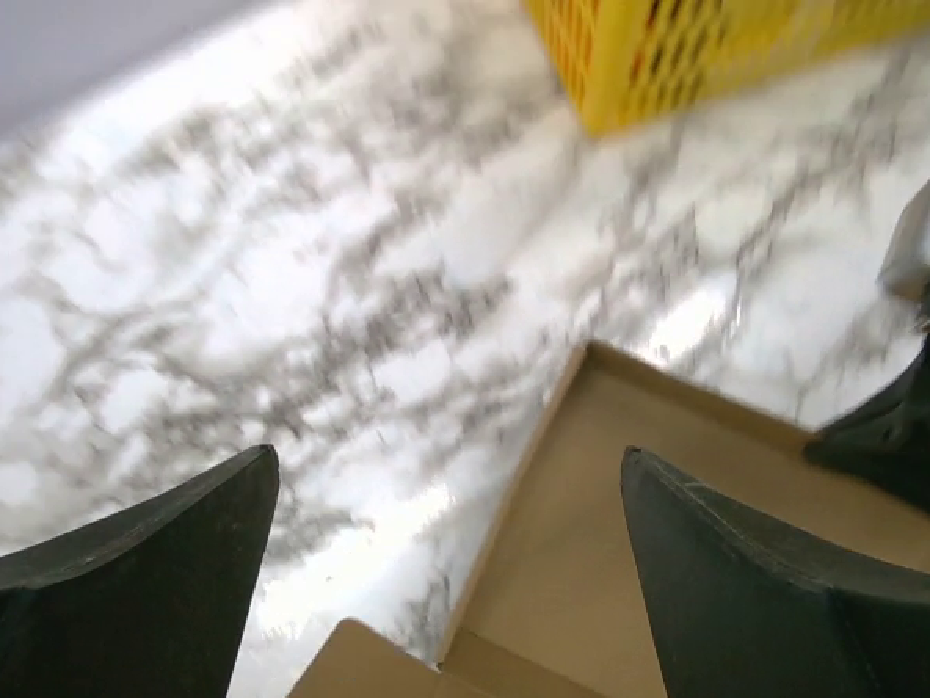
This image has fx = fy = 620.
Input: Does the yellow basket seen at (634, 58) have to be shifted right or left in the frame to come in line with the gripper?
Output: left
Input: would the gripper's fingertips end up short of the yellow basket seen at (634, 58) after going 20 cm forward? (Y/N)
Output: Y
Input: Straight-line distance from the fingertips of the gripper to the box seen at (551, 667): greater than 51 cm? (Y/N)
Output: N
